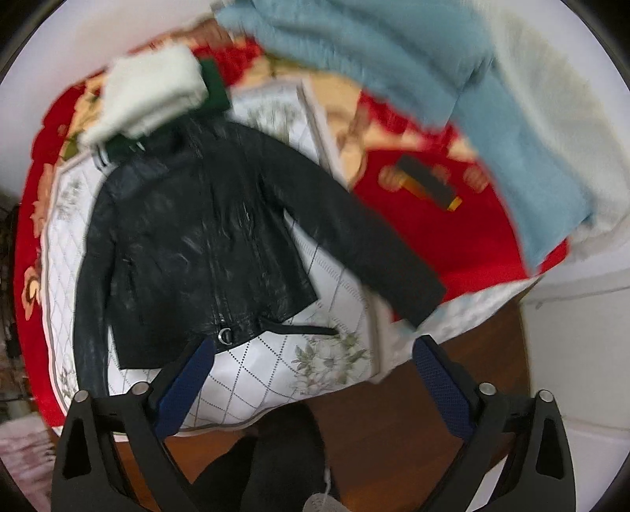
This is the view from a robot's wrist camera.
The point at (269, 292) and the point at (214, 442): which is further from the camera?
A. the point at (269, 292) B. the point at (214, 442)
-> B. the point at (214, 442)
Order the point at (406, 232) and the point at (239, 328) by distance to the camera: which is closest?
A. the point at (239, 328) B. the point at (406, 232)
-> A. the point at (239, 328)
From the camera, how far is the point at (392, 299)?
A. 25.2 in B. 13.9 in
-> B. 13.9 in
distance camera the point at (159, 177)
A. 4.4 in B. 7.8 in C. 2.5 in D. 13.6 in
-> D. 13.6 in
Depth to the point at (269, 169), please.
A. 28.9 in B. 41.1 in C. 14.3 in D. 20.3 in
-> C. 14.3 in
Tell me how far it is between the point at (269, 169) and the point at (406, 232).
A. 19.1 in B. 10.4 in C. 35.1 in
-> B. 10.4 in
